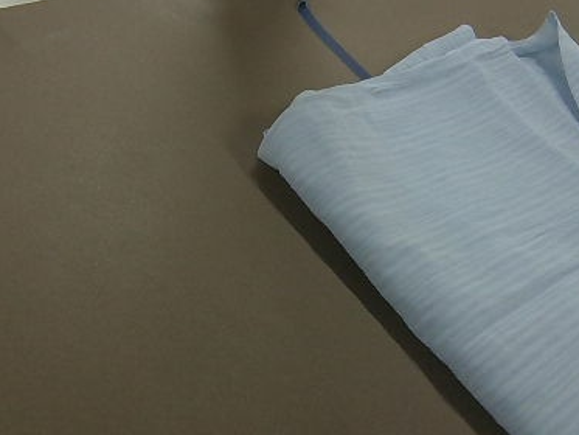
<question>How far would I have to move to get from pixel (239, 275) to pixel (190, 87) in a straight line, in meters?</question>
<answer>My estimate is 0.135 m.</answer>
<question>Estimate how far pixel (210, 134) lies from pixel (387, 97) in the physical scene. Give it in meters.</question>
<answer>It comes to 0.125 m.</answer>
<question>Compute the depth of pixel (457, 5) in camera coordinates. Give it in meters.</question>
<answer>Maybe 0.573 m.</answer>
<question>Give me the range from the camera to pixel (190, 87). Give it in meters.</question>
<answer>Looks like 0.427 m.</answer>
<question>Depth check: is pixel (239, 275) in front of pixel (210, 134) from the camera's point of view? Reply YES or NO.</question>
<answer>YES</answer>
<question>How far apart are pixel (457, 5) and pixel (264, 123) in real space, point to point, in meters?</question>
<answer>About 0.238 m.</answer>
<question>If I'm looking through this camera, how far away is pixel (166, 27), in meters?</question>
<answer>0.457 m, roughly.</answer>
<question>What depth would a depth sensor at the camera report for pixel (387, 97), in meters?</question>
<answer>I'd estimate 0.463 m.</answer>
